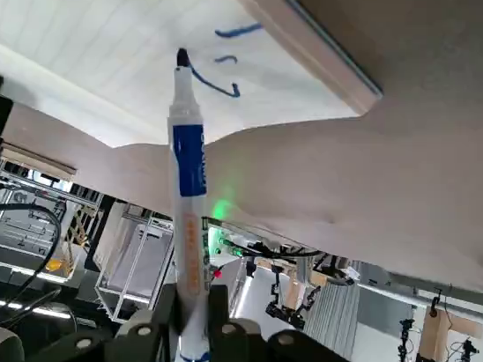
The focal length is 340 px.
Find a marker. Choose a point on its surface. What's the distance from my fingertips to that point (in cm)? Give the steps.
Where the fingertips would meet: at (197, 298), depth ≈ 15.6 cm
Marker: at (184, 119), depth ≈ 12.1 cm
Ahead = object depth - fingertip depth = 12.1 - 15.6 = -3.5 cm
Right of the fingertips ≈ -0.3 cm
Down from the fingertips ≈ -7.6 cm
Straight-line distance = √(ahead² + right² + down²) = √((-3.5)² + (-0.3)² + (-7.6)²) = 8.4 cm
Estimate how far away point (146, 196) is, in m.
0.815
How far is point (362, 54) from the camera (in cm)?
11.4
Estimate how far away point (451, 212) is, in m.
0.236
